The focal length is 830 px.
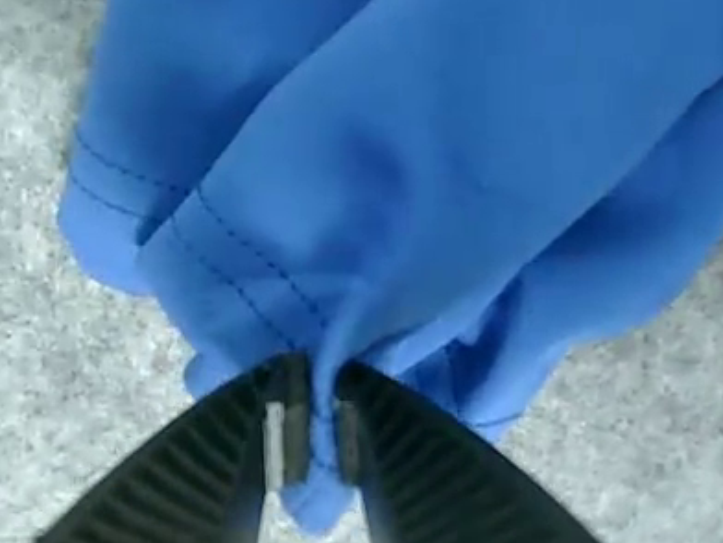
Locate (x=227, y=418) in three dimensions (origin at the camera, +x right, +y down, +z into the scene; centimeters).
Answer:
(-1.8, 2.0, 11.3)

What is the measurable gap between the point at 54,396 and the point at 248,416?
0.069m

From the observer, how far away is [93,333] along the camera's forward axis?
16.0 cm

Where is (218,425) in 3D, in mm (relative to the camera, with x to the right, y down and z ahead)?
(-19, 20, 111)

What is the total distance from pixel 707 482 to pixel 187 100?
144 mm

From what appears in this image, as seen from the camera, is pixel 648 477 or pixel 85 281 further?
pixel 648 477

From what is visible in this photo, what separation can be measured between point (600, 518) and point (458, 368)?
67 millimetres

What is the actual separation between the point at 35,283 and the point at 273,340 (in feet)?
0.163

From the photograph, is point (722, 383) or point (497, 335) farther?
point (722, 383)

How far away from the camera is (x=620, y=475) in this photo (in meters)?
0.189

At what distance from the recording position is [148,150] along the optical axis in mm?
132

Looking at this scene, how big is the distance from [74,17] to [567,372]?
116 millimetres

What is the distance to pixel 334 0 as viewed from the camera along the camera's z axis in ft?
0.411

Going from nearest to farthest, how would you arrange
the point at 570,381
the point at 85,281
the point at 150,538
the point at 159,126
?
the point at 150,538 < the point at 159,126 < the point at 85,281 < the point at 570,381

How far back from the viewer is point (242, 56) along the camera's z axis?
12.7 cm

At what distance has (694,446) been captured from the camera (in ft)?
0.611

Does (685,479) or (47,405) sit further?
(685,479)

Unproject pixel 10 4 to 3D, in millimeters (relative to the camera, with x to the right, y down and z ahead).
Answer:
(-56, -42, 131)

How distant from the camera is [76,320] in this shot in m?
0.159

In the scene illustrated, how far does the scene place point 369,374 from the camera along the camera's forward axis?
0.126 m

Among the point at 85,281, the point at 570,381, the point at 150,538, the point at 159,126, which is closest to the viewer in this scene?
the point at 150,538

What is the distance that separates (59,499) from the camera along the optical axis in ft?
0.585

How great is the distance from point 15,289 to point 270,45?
0.069m
